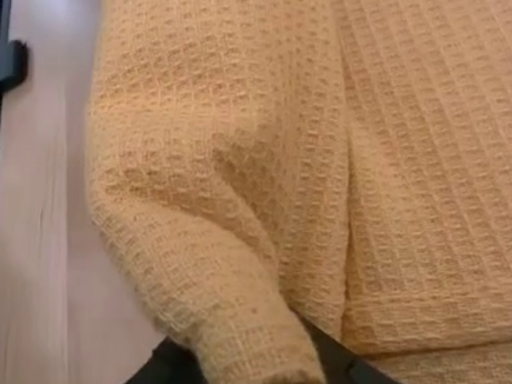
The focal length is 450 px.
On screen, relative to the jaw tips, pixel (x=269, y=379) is lower.
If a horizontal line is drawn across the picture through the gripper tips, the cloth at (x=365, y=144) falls above it.
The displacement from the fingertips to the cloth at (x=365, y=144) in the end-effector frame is 3.2 centimeters to the right, 3.8 centimeters up and 2.4 centimeters forward.
